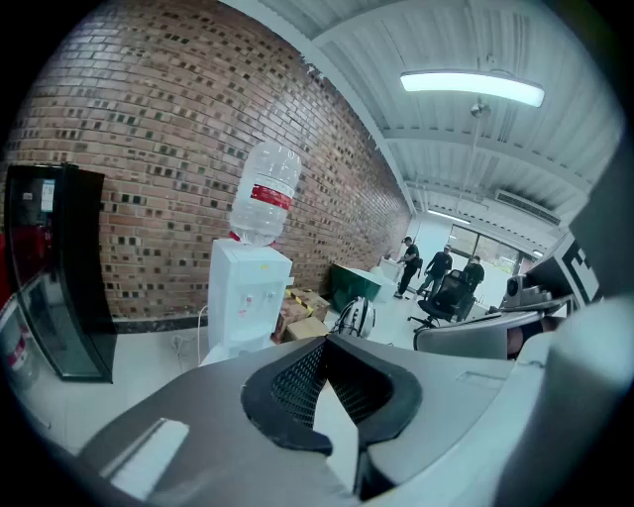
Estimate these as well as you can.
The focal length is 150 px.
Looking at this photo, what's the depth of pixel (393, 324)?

194.5 centimeters or so.

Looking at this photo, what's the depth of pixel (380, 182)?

208.8 centimeters or so.

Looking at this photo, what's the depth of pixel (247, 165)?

49.9 centimeters or so.

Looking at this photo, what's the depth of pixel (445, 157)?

170.7 centimeters or so.

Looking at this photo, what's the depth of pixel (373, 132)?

152.6 centimeters or so.

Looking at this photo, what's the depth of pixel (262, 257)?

56.3 centimeters or so.

